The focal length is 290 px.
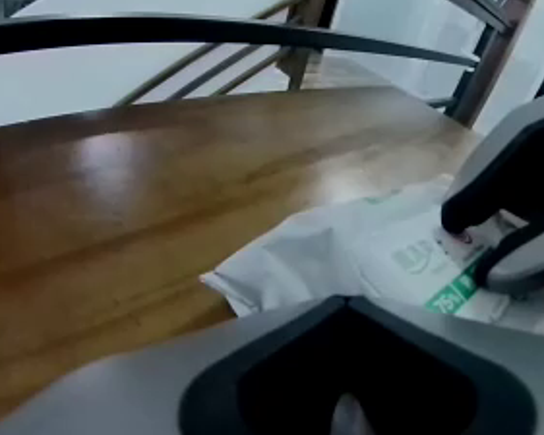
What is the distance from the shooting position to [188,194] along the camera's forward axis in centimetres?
18.9

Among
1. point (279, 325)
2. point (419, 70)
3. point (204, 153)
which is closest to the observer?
point (279, 325)

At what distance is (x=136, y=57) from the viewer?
1533 millimetres

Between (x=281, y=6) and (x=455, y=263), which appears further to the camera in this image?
(x=281, y=6)

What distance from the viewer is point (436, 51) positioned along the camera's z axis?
2.173ft

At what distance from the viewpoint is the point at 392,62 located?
321.3cm

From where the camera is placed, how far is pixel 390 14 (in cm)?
279.0

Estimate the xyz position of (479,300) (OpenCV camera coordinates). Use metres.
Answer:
(0.100, 0.046, 0.123)

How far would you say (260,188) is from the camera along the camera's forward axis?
8.09 inches

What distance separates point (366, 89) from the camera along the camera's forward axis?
42.3cm

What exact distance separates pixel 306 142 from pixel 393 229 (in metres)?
0.148

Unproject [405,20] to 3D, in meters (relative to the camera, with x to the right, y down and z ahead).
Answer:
(1.533, -2.334, 2.694)

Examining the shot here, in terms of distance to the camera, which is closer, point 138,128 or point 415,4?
point 138,128

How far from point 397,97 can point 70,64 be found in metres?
1.743

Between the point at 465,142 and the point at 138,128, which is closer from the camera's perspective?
the point at 138,128

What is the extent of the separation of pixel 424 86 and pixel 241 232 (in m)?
3.760

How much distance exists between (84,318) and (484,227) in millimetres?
208

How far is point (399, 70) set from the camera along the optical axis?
318.0 cm

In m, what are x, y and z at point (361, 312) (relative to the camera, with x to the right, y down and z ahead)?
(0.029, 0.033, 0.097)

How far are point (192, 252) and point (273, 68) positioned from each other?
7.850ft

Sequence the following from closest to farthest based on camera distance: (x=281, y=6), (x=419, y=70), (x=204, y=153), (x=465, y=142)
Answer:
(x=204, y=153)
(x=465, y=142)
(x=281, y=6)
(x=419, y=70)

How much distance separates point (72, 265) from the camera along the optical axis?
5.54 inches

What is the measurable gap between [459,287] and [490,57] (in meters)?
1.321
